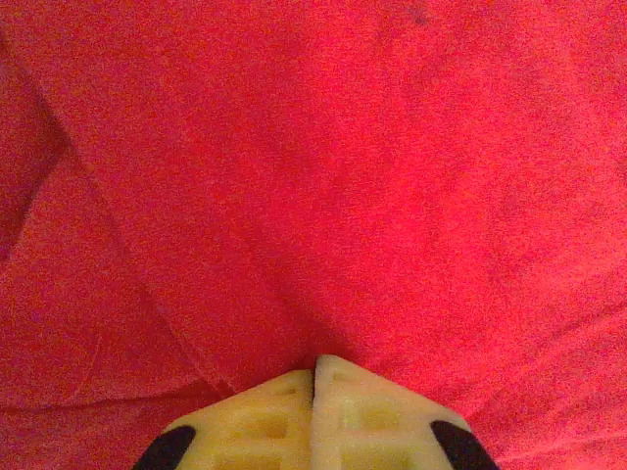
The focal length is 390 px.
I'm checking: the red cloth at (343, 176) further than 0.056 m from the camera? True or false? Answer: true
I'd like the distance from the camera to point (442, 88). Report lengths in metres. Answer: About 0.087 m from the camera.
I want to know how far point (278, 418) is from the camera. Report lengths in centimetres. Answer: 6.8 cm.
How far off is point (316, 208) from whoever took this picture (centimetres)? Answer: Looks like 8.8 cm.
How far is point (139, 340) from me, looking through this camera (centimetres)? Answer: Roughly 9.0 cm.
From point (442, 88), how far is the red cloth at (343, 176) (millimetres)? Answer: Just about 30 mm.
